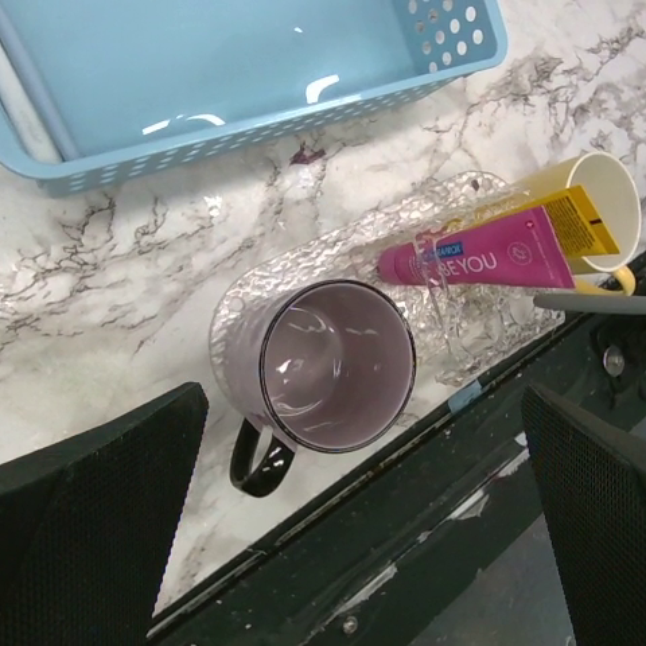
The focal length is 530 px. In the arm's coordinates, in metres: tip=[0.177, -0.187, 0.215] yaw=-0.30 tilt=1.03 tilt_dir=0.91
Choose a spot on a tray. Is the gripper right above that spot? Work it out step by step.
Tray: pixel (150, 108)
Where the gripper would land: (249, 382)
Offset right in the picture ≈ -0.038 m
Offset up in the picture ≈ 0.158 m
Picture right, in the arm's axes = (cos(yaw), sin(yaw)) = (cos(-0.30), sin(-0.30)) = (0.955, -0.296)
Picture up, in the arm's axes = (-sin(yaw), cos(yaw)) = (0.296, 0.955)
Move = offset right · picture right + offset up · picture up = -0.038 · (0.955, -0.296) + 0.158 · (0.296, 0.955) = (0.010, 0.162) m
New position = tip + move = (0.177, -0.187) + (0.010, 0.162) = (0.187, -0.025) m
Length of the move = √(0.010² + 0.162²) = 0.162 m
Lined up (within 0.02 m)? 0.162 ≥ 0.02, so no
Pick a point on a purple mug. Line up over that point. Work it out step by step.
Purple mug: pixel (315, 362)
Where the gripper would land: (249, 382)
Offset right in the picture ≈ 0.067 m
Offset up in the picture ≈ 0.009 m
Picture right, in the arm's axes = (cos(yaw), sin(yaw)) = (cos(-0.30), sin(-0.30)) = (0.955, -0.296)
Picture up, in the arm's axes = (-sin(yaw), cos(yaw)) = (0.296, 0.955)
Move = offset right · picture right + offset up · picture up = 0.067 · (0.955, -0.296) + 0.009 · (0.296, 0.955) = (0.067, -0.011) m
New position = tip + move = (0.177, -0.187) + (0.067, -0.011) = (0.244, -0.198) m
Length of the move = √(0.067² + (-0.011)²) = 0.068 m
Lined up to begin with (within 0.02 m)? 0.068 ≥ 0.02, so no
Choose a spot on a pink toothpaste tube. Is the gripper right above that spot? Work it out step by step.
Pink toothpaste tube: pixel (512, 249)
Where the gripper would land: (249, 382)
Offset right in the picture ≈ 0.125 m
Offset up in the picture ≈ 0.068 m
Picture right, in the arm's axes = (cos(yaw), sin(yaw)) = (cos(-0.30), sin(-0.30)) = (0.955, -0.296)
Picture up, in the arm's axes = (-sin(yaw), cos(yaw)) = (0.296, 0.955)
Move = offset right · picture right + offset up · picture up = 0.125 · (0.955, -0.296) + 0.068 · (0.296, 0.955) = (0.140, 0.028) m
New position = tip + move = (0.177, -0.187) + (0.140, 0.028) = (0.317, -0.159) m
Length of the move = √(0.140² + 0.028²) = 0.143 m
Lined up (within 0.02 m)? 0.143 ≥ 0.02, so no
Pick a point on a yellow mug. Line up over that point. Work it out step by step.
Yellow mug: pixel (604, 178)
Where the gripper would land: (249, 382)
Offset right in the picture ≈ 0.249 m
Offset up in the picture ≈ 0.141 m
Picture right, in the arm's axes = (cos(yaw), sin(yaw)) = (cos(-0.30), sin(-0.30)) = (0.955, -0.296)
Picture up, in the arm's axes = (-sin(yaw), cos(yaw)) = (0.296, 0.955)
Move = offset right · picture right + offset up · picture up = 0.249 · (0.955, -0.296) + 0.141 · (0.296, 0.955) = (0.280, 0.061) m
New position = tip + move = (0.177, -0.187) + (0.280, 0.061) = (0.457, -0.126) m
Length of the move = √(0.280² + 0.061²) = 0.287 m
Lined up to begin with (within 0.02 m)? 0.287 ≥ 0.02, so no
